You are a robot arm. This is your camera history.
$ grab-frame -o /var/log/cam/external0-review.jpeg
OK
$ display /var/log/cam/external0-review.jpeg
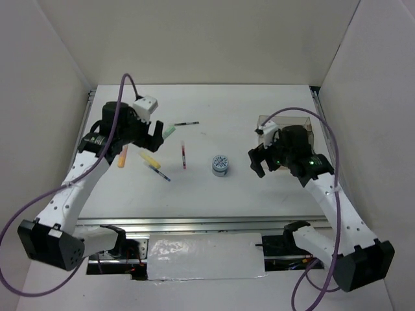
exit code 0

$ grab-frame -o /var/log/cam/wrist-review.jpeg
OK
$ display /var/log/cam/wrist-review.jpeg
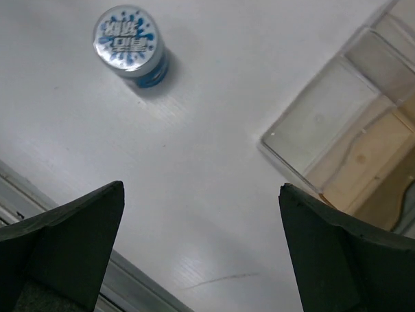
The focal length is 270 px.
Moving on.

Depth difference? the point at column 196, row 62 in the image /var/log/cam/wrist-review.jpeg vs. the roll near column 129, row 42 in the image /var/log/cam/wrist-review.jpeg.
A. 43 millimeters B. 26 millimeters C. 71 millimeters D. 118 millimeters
C
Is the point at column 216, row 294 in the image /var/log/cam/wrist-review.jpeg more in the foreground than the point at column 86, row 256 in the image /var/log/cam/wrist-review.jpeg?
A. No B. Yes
A
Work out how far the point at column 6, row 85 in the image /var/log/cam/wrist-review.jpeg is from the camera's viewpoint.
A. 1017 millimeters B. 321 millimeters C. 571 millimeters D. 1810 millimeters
B
